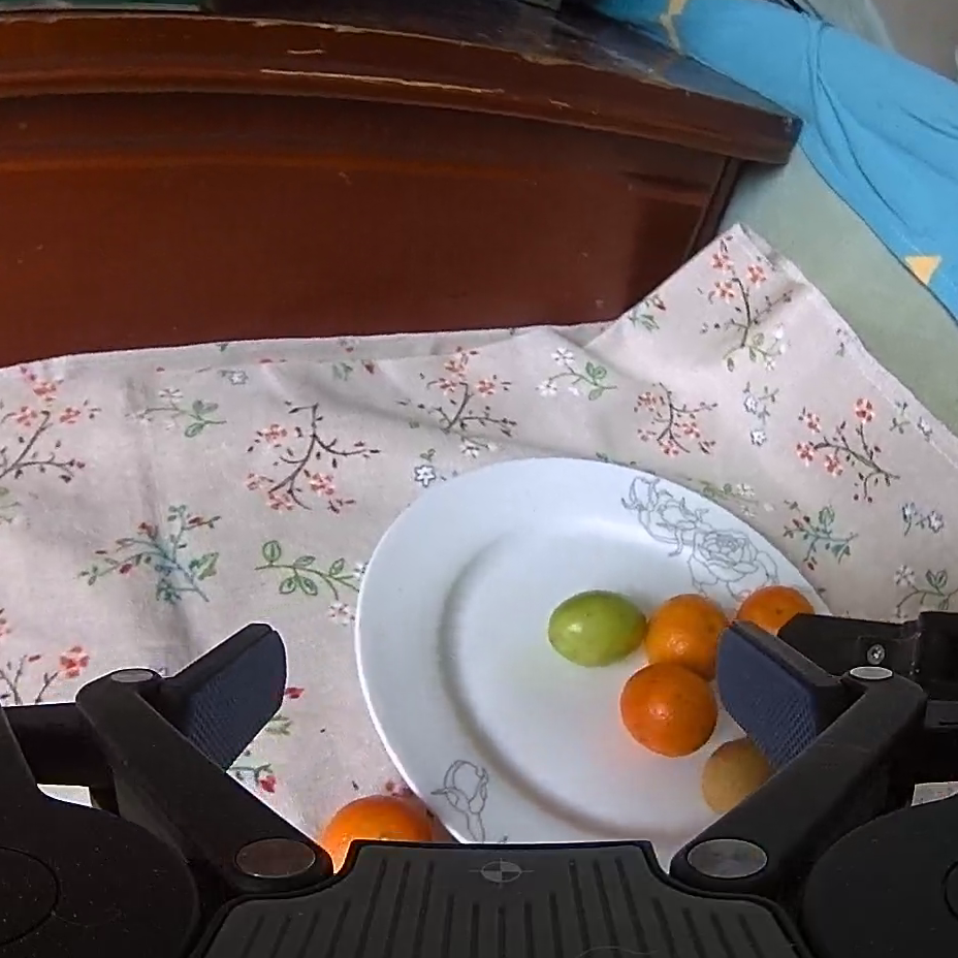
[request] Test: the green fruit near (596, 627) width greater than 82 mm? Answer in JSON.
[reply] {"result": false}
